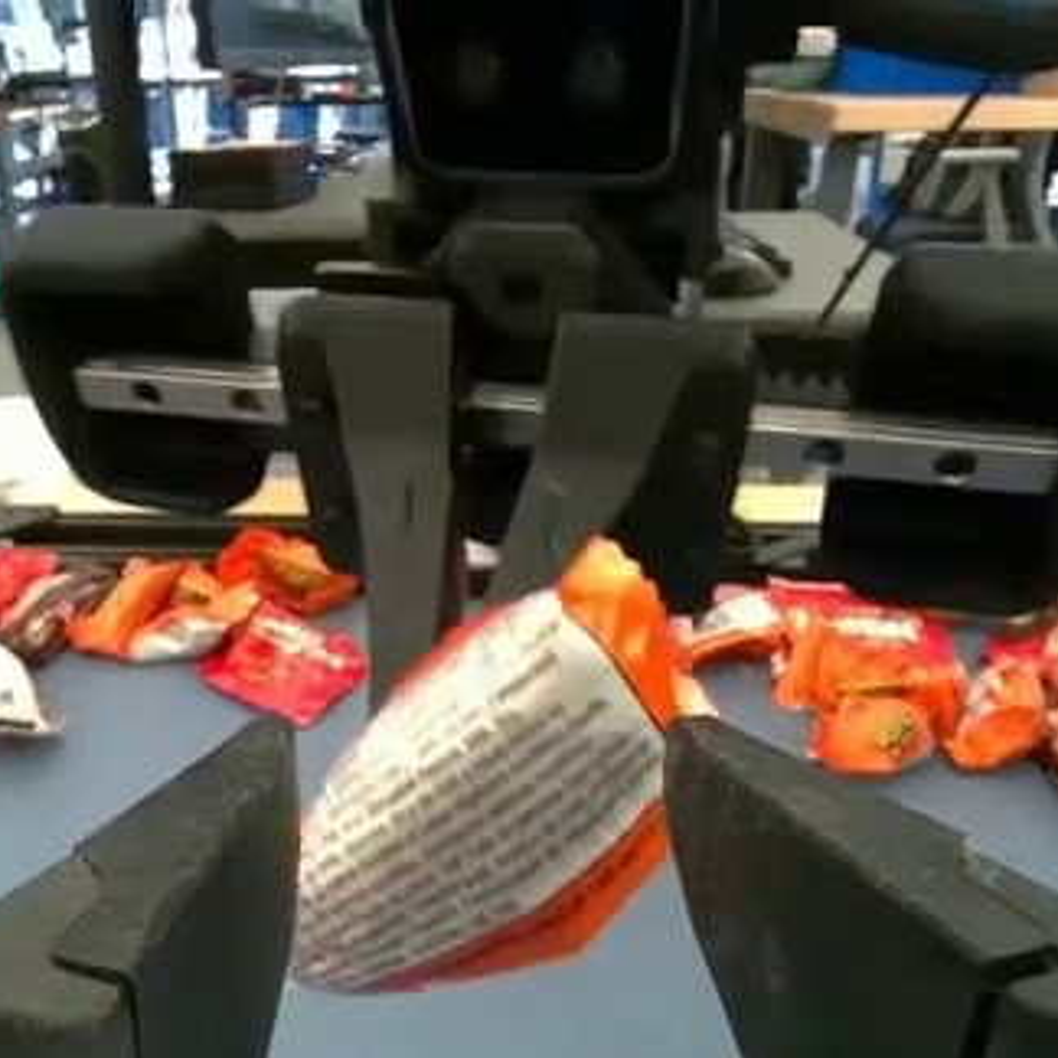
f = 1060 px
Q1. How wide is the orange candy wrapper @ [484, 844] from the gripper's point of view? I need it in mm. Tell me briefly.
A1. It measures about 35 millimeters.

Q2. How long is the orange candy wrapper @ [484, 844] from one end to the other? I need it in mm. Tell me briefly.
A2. Maybe 60 millimeters.

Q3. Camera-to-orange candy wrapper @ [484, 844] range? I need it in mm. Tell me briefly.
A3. I'd estimate 117 millimeters.

